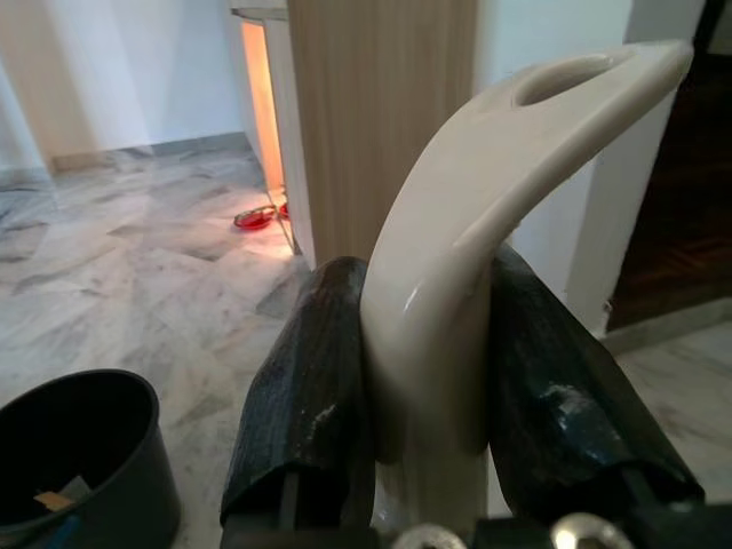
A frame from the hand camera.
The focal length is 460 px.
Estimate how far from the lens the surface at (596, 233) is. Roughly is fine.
approximately 91 cm
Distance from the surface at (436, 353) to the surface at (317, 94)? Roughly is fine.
approximately 105 cm
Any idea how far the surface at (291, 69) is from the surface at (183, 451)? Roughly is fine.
approximately 87 cm
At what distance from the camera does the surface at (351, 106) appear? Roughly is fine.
approximately 107 cm
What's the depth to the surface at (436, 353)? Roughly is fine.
approximately 6 cm
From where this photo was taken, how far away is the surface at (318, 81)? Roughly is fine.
approximately 102 cm
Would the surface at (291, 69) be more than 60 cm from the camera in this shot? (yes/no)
yes
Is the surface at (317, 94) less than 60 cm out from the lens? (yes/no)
no
